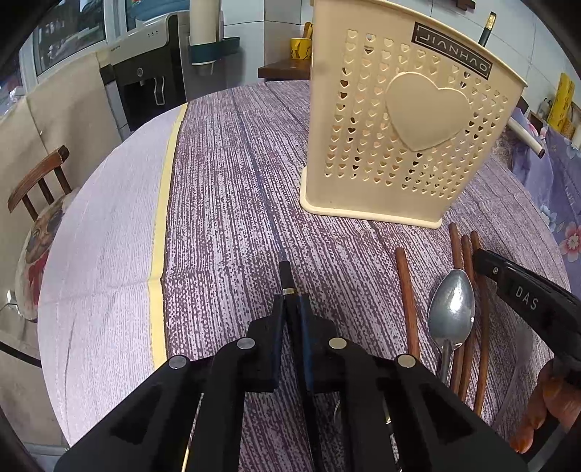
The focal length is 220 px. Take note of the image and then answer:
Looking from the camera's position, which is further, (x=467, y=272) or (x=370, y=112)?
(x=467, y=272)

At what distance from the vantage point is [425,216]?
6.37 inches

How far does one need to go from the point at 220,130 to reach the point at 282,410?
0.290 m

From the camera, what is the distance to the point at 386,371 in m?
0.065

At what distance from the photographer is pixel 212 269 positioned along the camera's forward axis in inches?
5.36

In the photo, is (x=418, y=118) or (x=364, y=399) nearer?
(x=364, y=399)

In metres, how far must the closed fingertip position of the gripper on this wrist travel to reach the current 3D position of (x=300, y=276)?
0.018

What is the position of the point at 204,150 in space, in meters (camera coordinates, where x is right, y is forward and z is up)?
(-0.097, 0.221, 0.104)

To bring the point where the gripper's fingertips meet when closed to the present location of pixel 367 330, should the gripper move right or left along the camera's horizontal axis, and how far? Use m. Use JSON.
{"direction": "right", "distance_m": 0.045}

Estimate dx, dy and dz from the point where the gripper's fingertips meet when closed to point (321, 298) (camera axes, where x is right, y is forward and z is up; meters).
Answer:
(0.018, 0.001, 0.002)

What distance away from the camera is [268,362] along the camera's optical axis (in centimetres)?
7.1

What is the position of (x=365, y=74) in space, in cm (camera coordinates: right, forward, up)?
(3.6, 8.1, 8.3)

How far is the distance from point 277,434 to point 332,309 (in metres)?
0.080

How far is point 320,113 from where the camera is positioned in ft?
0.346

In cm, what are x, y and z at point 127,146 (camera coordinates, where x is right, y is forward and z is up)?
(-23.7, 23.5, 14.0)

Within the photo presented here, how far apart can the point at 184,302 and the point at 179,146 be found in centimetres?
19.3

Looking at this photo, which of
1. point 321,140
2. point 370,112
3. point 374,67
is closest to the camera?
point 374,67

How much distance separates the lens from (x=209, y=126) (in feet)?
0.832

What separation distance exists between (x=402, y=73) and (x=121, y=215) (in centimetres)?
23.8

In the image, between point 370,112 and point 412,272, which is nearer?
point 370,112

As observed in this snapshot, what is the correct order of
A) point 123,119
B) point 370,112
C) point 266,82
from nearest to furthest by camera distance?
point 370,112 < point 266,82 < point 123,119

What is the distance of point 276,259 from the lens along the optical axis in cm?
14.5

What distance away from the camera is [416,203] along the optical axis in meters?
0.152

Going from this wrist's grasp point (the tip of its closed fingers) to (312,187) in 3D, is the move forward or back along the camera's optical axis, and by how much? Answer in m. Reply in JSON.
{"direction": "forward", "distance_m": 0.024}

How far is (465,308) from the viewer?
0.109 metres

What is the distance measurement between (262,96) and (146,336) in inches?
15.28

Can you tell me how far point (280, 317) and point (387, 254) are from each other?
0.314ft
